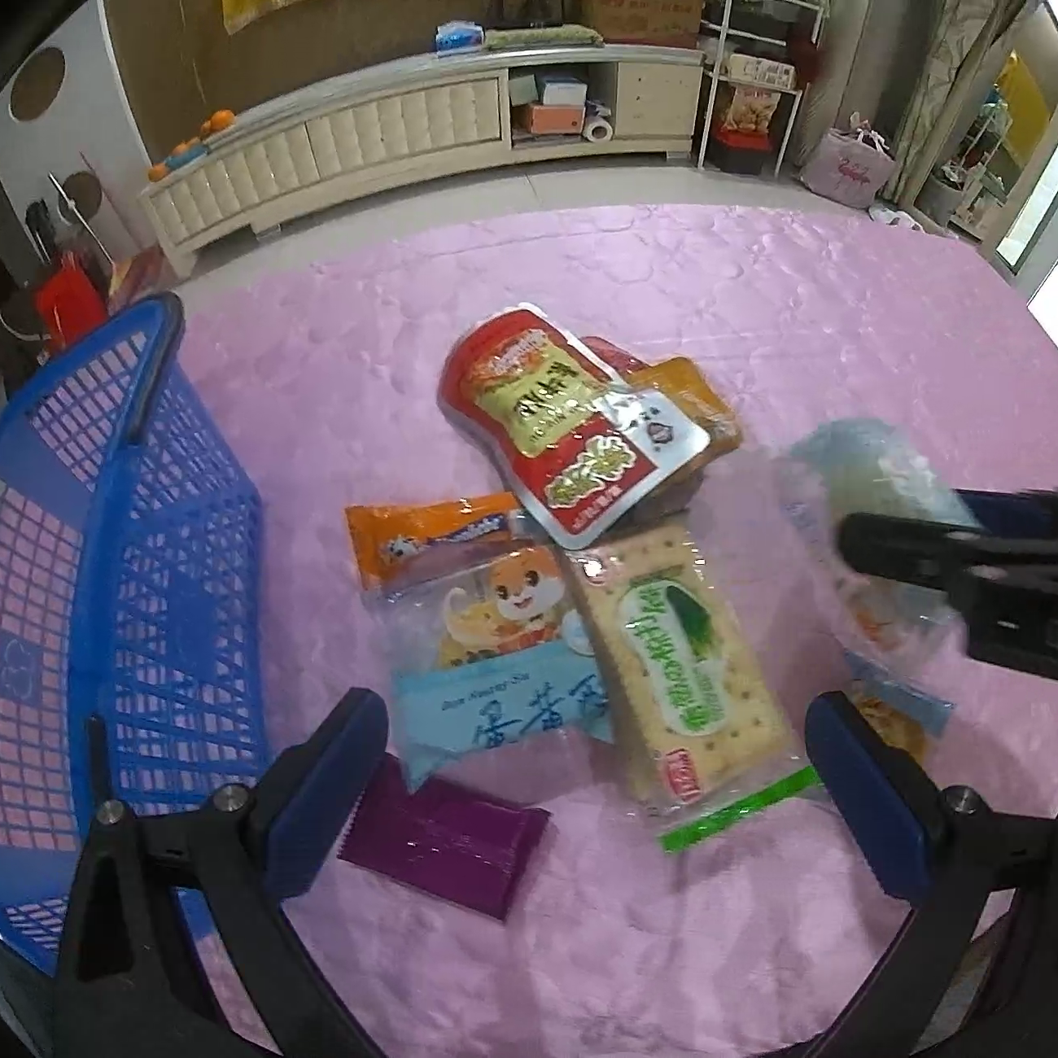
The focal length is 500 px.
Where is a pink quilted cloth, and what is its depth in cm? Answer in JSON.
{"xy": [735, 946], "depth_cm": 16.6}
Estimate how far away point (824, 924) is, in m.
0.168
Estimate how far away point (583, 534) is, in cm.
21.7
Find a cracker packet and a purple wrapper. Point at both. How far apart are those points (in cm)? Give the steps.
Cracker packet: pixel (707, 744), depth: about 17.6 cm
Purple wrapper: pixel (454, 842), depth: about 18.0 cm
Gap across the image: about 11.5 cm
Depth gap = 18.0 - 17.6 = 0.4 cm
Straight-line distance = sqrt(gap across the image^2 + depth gap^2) = sqrt(11.5^2 + 0.4^2) = 11.5 cm
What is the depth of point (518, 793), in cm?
19.5
